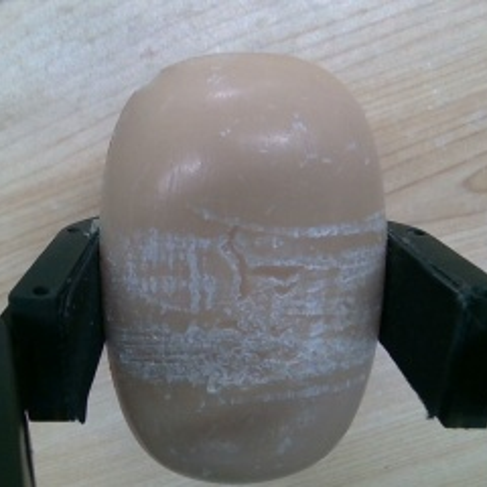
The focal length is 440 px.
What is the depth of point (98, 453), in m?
0.16
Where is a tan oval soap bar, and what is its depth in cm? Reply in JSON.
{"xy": [244, 222], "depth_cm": 7.5}
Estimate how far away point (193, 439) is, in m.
0.09
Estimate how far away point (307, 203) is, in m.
0.08
